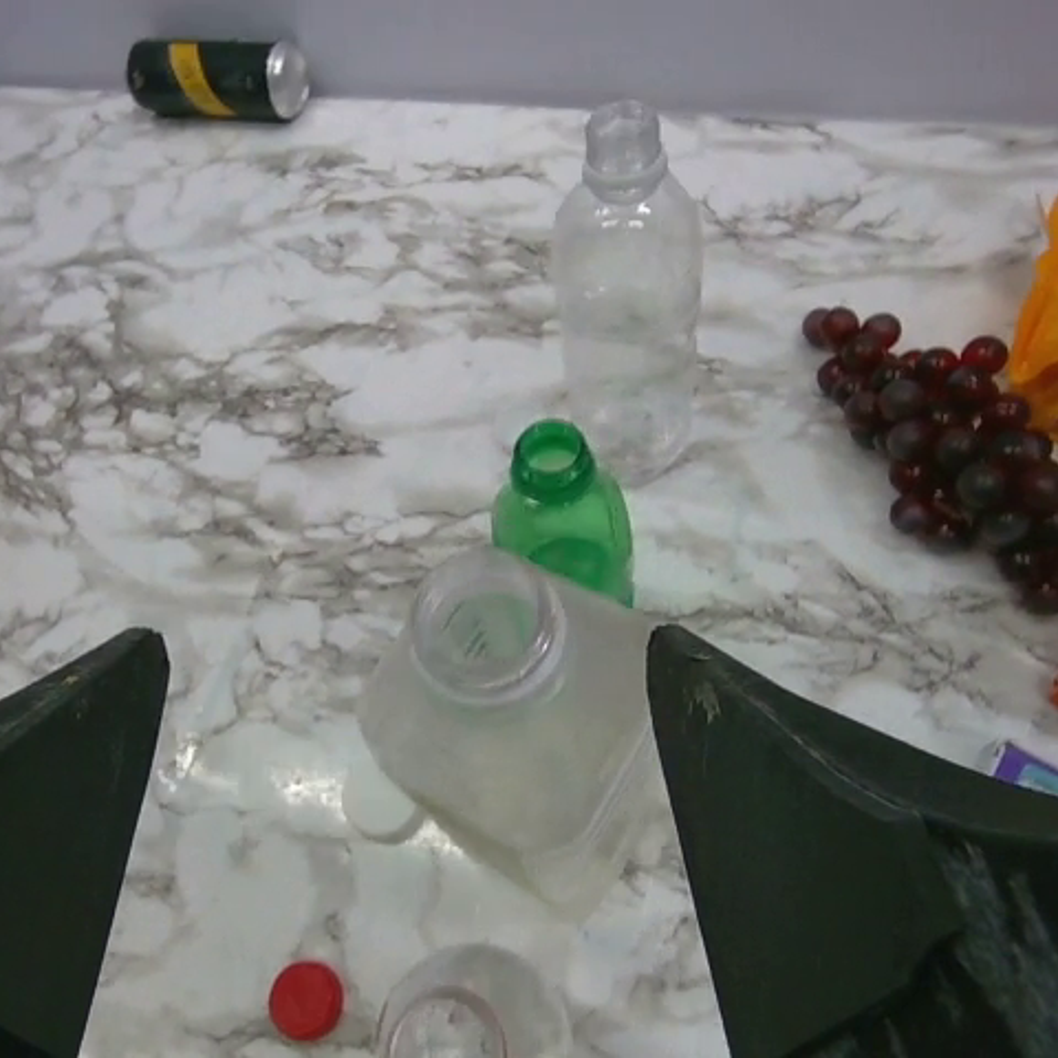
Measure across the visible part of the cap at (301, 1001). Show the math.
True span ~ 3.3 cm
Endpoints: (270, 1001), (342, 1001)
Span in the image = 342 - 270 = 72 px
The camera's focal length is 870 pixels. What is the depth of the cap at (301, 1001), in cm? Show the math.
Depth = focal length * true span / span in the image = 870 * 3.3 / 72 = 39.9 cm
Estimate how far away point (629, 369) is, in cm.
39.8
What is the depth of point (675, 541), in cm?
45.9
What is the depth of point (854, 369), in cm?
45.6
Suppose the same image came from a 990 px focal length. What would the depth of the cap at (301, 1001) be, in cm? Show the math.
Depth = focal length * true span / span in the image = 990 * 3.3 / 72 = 45.4 cm
